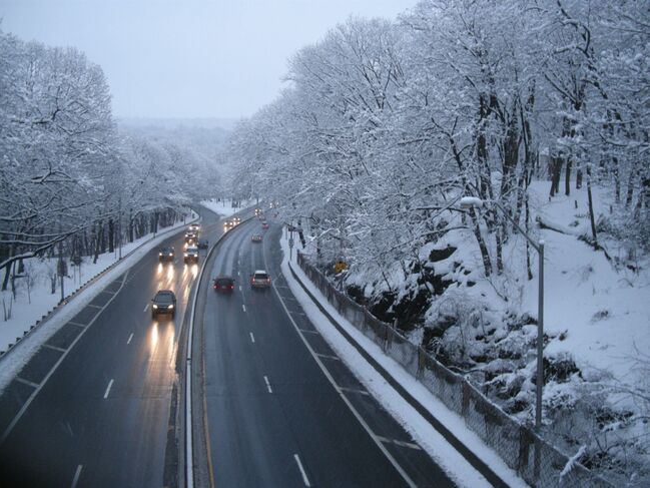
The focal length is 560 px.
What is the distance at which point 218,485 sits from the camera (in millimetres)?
13201

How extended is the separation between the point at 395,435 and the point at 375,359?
612 centimetres

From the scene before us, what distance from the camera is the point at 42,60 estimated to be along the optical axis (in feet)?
144

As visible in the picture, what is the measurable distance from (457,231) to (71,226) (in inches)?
1149

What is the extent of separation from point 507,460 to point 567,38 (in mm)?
18872

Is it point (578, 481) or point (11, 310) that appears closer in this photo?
point (578, 481)

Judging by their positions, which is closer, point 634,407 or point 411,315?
point 634,407

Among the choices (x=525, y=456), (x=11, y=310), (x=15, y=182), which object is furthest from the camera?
(x=11, y=310)

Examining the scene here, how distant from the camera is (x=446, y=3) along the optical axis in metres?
24.4

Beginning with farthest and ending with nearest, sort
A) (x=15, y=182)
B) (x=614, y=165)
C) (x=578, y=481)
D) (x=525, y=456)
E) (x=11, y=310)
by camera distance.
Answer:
(x=11, y=310) > (x=15, y=182) > (x=614, y=165) > (x=525, y=456) > (x=578, y=481)

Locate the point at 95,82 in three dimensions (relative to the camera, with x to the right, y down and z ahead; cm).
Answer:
(-1956, -1375, 4811)

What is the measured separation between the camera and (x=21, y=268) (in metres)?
45.8

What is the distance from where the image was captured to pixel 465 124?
81.6ft

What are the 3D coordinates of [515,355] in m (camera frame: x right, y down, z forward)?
(6.81, 3.98, 20.19)

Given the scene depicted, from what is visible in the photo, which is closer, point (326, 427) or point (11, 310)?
point (326, 427)

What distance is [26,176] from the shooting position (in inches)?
1035

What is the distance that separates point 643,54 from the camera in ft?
48.3

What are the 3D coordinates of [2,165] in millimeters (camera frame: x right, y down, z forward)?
(-13518, -3275, 23644)

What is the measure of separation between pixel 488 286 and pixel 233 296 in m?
19.5

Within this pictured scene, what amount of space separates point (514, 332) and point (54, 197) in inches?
907

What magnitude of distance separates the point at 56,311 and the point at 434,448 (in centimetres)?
2422

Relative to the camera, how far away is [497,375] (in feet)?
65.3

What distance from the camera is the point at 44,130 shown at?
94.9 feet
